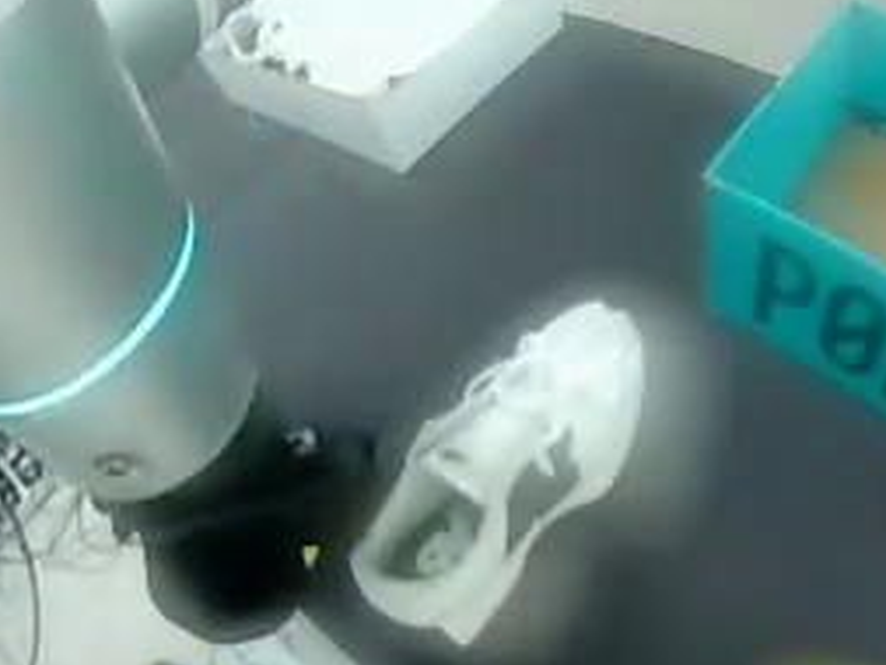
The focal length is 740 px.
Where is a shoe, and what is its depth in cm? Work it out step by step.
Location: (534, 446)
Edge pixels: (380, 610), (635, 327)
Apparent size = sqrt((635 - 380)^2 + (610 - 327)^2) = 381 px
Real size: about 27.6 cm
Distance from the camera = focal length * real size / apparent size = 740 * 27.6 / 381 = 53.6 cm
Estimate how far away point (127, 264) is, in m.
0.178
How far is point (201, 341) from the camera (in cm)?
21.9
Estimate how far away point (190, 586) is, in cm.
28.9
